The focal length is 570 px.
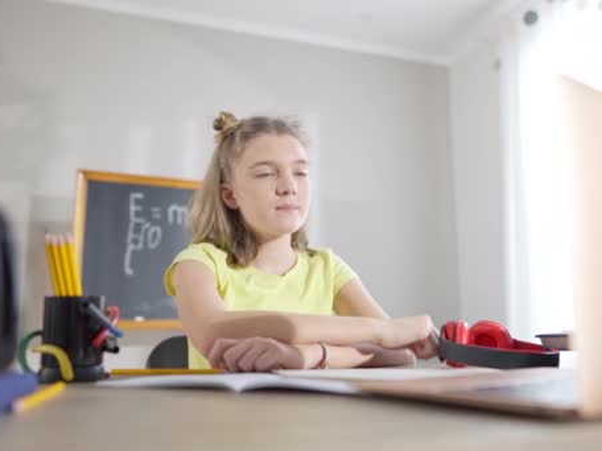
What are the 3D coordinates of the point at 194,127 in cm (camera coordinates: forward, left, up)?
(265, 49, 46)

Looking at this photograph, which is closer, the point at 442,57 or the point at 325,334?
the point at 325,334

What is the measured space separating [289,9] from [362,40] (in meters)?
0.48

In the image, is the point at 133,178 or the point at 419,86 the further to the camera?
the point at 419,86

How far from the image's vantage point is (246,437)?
0.23 meters

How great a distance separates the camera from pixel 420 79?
313 centimetres

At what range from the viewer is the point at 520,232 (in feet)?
8.03

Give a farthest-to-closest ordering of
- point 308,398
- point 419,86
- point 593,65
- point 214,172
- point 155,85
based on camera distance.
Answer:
point 419,86, point 155,85, point 593,65, point 214,172, point 308,398

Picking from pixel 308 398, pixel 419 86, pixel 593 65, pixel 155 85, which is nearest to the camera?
pixel 308 398

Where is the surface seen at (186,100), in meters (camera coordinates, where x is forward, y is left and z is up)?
(2.67, 0.53, 0.58)

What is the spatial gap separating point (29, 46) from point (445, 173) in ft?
6.88

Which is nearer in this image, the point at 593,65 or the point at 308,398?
the point at 308,398

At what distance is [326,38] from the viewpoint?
9.69 feet

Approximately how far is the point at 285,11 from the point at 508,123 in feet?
3.87

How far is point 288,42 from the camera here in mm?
2898

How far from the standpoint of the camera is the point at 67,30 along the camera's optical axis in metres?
2.54

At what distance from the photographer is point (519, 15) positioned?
2585 mm

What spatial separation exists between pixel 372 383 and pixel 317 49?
275 cm

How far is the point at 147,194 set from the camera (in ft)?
8.01

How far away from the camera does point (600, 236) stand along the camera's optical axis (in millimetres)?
276

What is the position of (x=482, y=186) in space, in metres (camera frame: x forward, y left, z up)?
(2.80, -0.91, 0.19)

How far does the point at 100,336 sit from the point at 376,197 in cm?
246

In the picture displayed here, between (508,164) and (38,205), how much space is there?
2054mm
